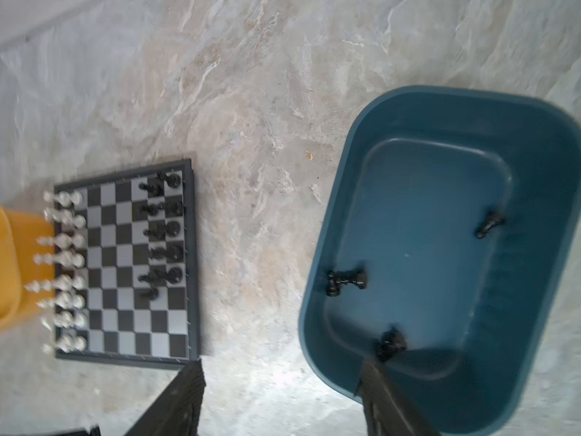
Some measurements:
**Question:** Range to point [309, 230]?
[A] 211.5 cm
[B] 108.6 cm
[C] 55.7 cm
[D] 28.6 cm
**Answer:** [D] 28.6 cm

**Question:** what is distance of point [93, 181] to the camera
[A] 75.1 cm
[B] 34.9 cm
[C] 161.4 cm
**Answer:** [B] 34.9 cm

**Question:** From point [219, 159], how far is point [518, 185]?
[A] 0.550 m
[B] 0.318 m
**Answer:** [B] 0.318 m

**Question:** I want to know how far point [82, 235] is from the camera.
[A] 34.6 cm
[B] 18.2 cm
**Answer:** [A] 34.6 cm

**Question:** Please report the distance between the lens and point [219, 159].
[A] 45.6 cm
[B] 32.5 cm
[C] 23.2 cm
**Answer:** [B] 32.5 cm

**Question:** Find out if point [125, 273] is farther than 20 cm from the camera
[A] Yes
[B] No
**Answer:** [A] Yes

